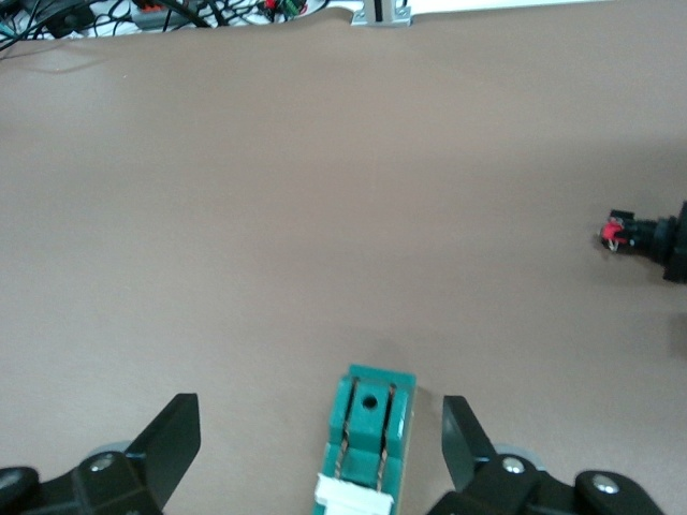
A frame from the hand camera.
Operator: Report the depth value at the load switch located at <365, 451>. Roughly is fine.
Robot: 23 centimeters
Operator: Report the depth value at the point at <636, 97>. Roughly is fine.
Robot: 41 centimeters
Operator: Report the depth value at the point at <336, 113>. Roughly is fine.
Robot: 47 centimeters
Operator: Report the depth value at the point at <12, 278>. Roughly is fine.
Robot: 39 centimeters
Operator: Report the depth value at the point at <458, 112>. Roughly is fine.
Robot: 44 centimeters
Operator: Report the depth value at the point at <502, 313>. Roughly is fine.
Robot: 30 centimeters
